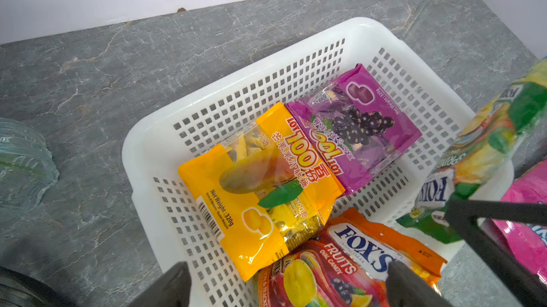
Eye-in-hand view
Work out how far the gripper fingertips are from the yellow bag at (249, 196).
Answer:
13.3 centimeters.
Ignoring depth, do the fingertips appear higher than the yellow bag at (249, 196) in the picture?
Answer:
No.
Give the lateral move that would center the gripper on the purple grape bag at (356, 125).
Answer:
Right: 9.3 centimeters.
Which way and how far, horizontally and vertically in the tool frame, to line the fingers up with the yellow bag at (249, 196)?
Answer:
Left: 3.8 centimeters; down: 5.0 centimeters.
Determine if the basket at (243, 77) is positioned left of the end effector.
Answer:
Yes.
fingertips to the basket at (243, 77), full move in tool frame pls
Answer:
Left: 4.8 centimeters; up: 5.4 centimeters; forward: 18.7 centimeters.
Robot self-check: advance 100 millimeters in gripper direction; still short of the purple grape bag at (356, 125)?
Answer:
Yes.
